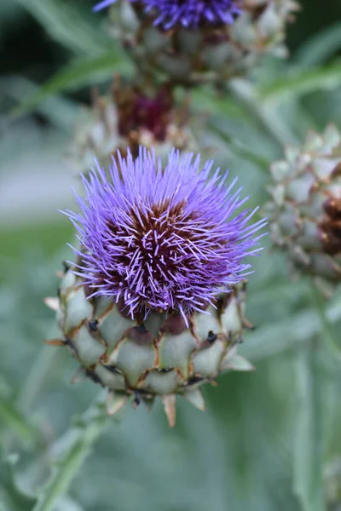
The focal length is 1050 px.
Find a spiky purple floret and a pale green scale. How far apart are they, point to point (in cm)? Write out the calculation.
Spiky purple floret: pixel (163, 233), depth: about 38.1 cm
Pale green scale: pixel (176, 351), depth: about 38.3 cm
Difference across the image: about 4.3 cm
Depth difference = 38.3 - 38.1 = 0.2 cm
Distance = sqrt(difference across the image^2 + depth difference^2) = sqrt(4.3^2 + 0.2^2) = 4.3 cm
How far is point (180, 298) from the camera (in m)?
0.377
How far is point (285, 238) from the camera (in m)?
0.443
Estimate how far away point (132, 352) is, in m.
0.382
